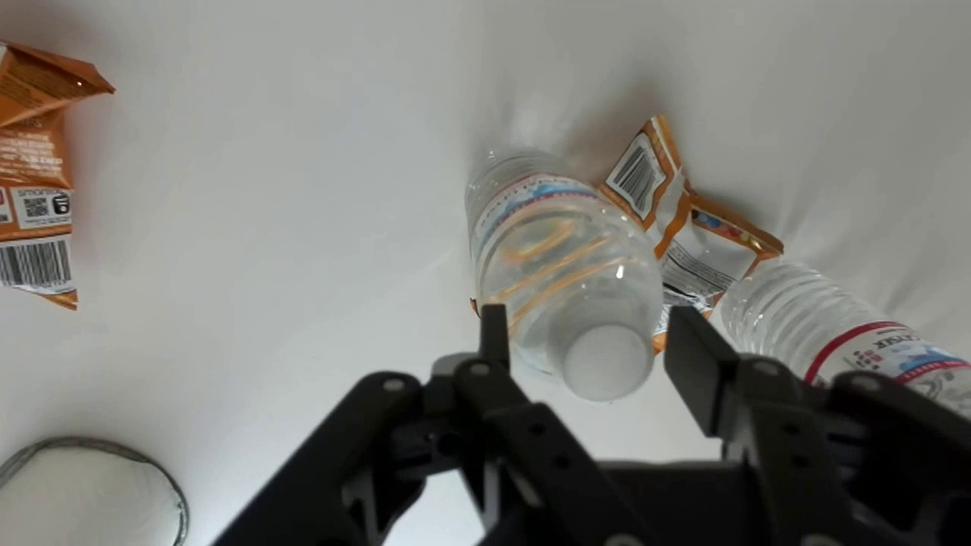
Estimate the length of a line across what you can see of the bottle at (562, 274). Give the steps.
Actual size: about 6.0 cm
Edge pixels: (476, 286), (656, 262)
Size in the image = sqrt((656 - 476)^2 + (286 - 262)^2) = 182 px
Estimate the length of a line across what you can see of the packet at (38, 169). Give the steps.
Actual size: about 11.5 cm
Edge pixels: (18, 287), (59, 55)
Size in the image = sqrt((59 - 18)^2 + (287 - 55)^2) = 236 px
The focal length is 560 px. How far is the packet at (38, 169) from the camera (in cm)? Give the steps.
Depth = focal length * actual size / size in the image = 560 * 11.5 / 236 = 27.3 cm
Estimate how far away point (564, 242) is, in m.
0.170
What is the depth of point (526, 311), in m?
0.166
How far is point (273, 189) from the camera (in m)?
0.316
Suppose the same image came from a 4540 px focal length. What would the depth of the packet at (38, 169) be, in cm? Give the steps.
Depth = focal length * actual size / size in the image = 4540 * 11.5 / 236 = 221.2 cm
